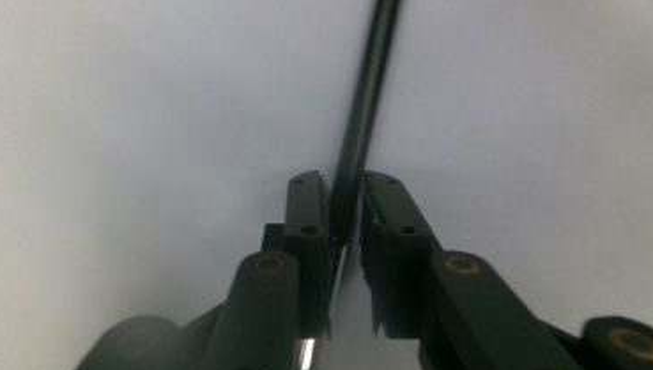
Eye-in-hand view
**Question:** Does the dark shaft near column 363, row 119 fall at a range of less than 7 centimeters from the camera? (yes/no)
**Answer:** No.

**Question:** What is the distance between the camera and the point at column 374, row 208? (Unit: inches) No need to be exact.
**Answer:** 3 inches.

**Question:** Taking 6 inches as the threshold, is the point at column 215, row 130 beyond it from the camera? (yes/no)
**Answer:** No.

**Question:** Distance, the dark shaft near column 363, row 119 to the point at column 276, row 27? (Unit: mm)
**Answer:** 35 millimeters.

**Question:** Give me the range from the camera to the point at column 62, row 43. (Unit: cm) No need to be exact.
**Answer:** 10 centimeters.

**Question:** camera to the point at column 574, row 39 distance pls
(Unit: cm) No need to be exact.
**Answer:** 11 centimeters.

